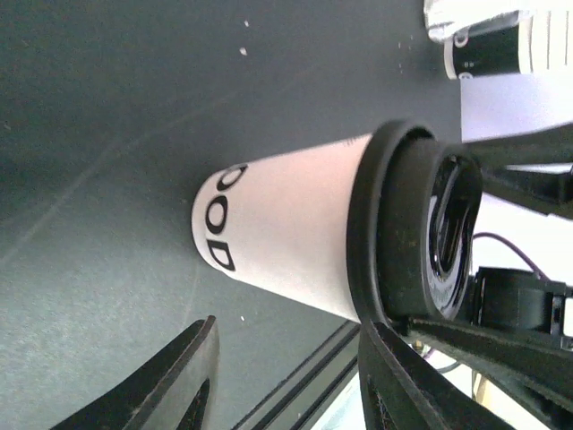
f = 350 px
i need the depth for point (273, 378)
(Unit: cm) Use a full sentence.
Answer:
Along the camera's viewing axis, point (273, 378) is 25 cm out.
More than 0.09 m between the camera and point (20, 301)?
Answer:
Yes.
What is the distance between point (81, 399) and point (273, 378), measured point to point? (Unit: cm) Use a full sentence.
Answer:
In the real scene, point (81, 399) and point (273, 378) are separated by 13 cm, point to point.
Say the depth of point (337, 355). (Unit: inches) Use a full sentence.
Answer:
The range from the camera to point (337, 355) is 12 in.
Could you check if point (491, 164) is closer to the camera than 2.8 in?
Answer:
No.
